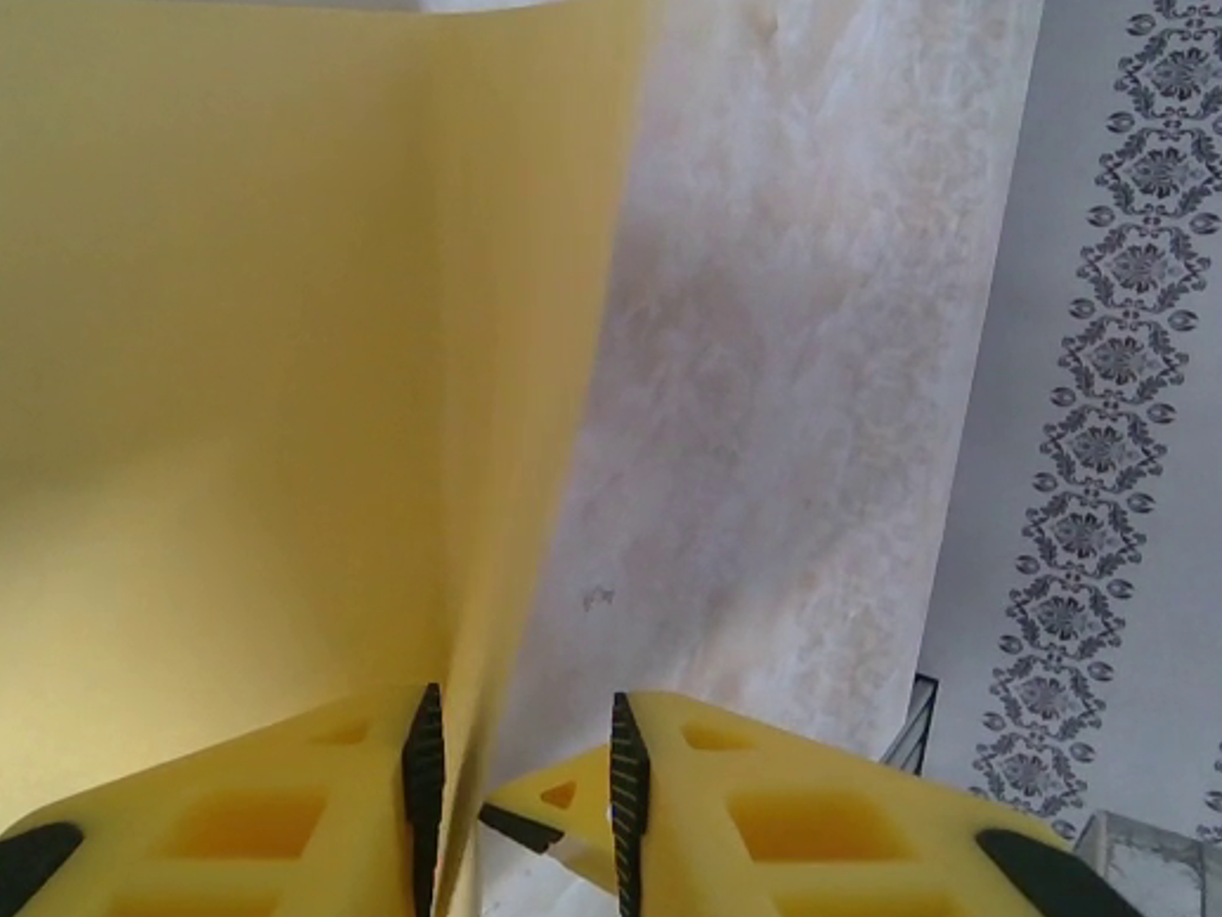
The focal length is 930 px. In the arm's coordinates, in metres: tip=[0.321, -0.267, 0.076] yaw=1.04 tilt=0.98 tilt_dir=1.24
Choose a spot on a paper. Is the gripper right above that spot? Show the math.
Paper: at (135, 410)
Going straight down, the gripper lands at: (171, 573)
Gap right in the picture: about -0.003 m
Gap up in the picture: about 0.024 m
Picture right, in the arm's axes = (cos(yaw), sin(yaw)) = (cos(1.04), sin(1.04)) = (0.506, 0.862)
Picture up, in the arm's axes = (-sin(yaw), cos(yaw)) = (-0.862, 0.506)
Move = gap right * picture right + gap up * picture up = -0.003 * (0.506, 0.862) + 0.024 * (-0.862, 0.506) = (-0.022, 0.010) m
Goal = tip + move = (0.321, -0.267) + (-0.022, 0.010) = (0.299, -0.257) m
Distance to move = sqrt((-0.022)^2 + 0.010^2) = 0.024 m
Lined up (within 0.02 m)? 0.024 >= 0.02, so no
